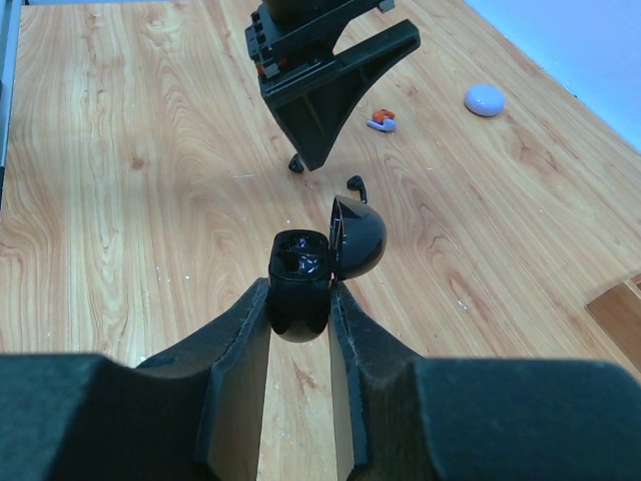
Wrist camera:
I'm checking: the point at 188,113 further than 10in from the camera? Yes
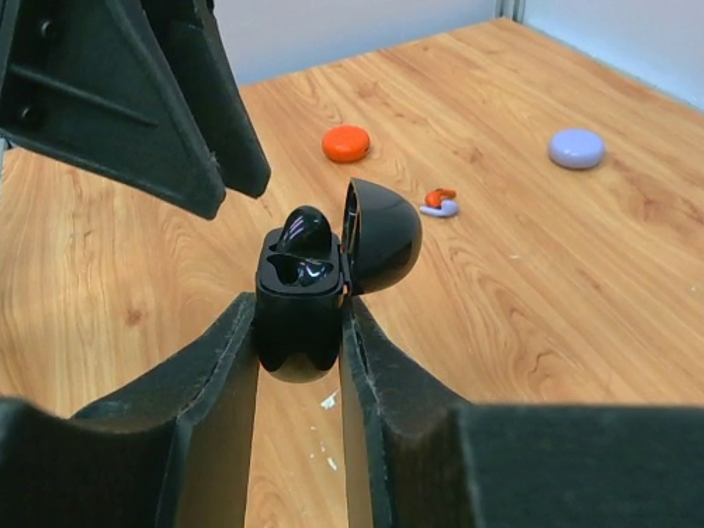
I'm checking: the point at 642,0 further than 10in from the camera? Yes
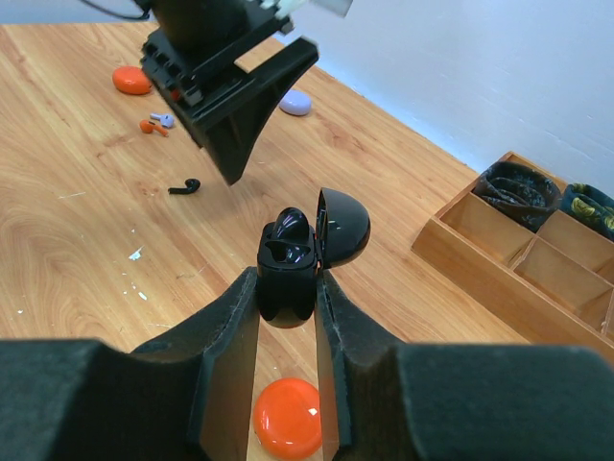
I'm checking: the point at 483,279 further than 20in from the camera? No
